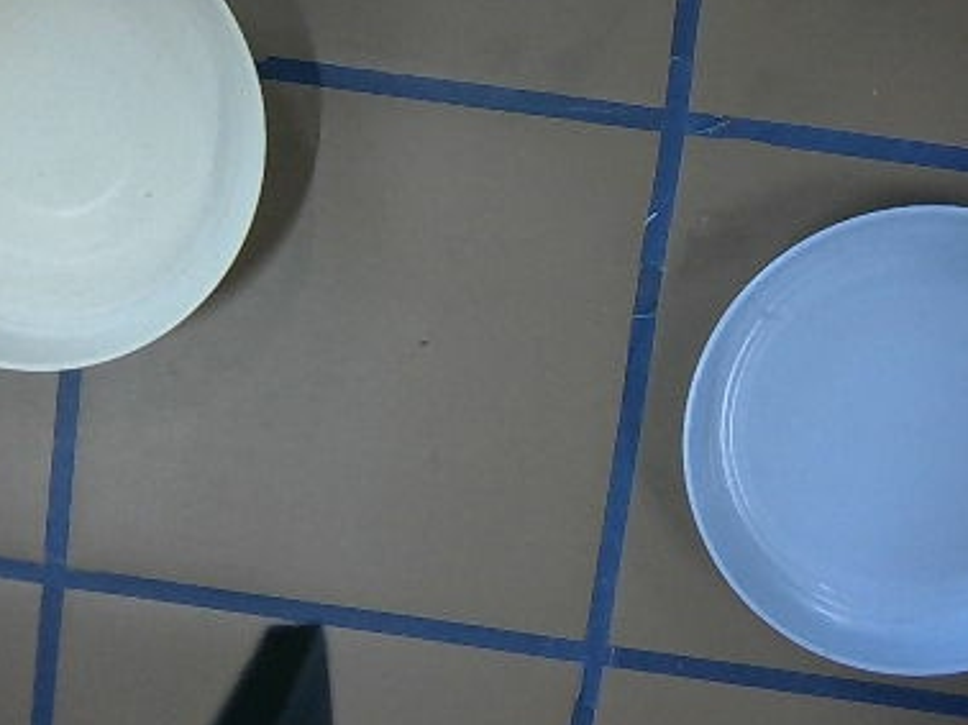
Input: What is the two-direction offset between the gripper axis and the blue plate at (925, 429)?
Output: Right 132 mm, down 73 mm
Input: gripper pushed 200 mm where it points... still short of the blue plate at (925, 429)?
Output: Yes
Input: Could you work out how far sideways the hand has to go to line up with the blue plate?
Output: Right 132 mm
